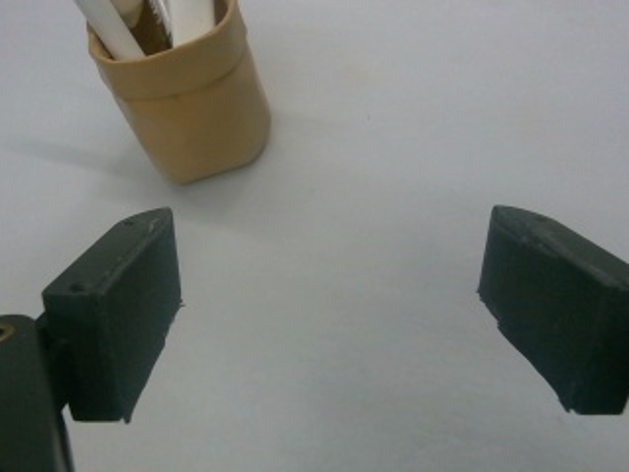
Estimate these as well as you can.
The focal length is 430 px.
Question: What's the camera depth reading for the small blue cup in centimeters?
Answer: No small blue cup in this image.

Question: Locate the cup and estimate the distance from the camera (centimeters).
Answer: (183, 93), 17.6 cm

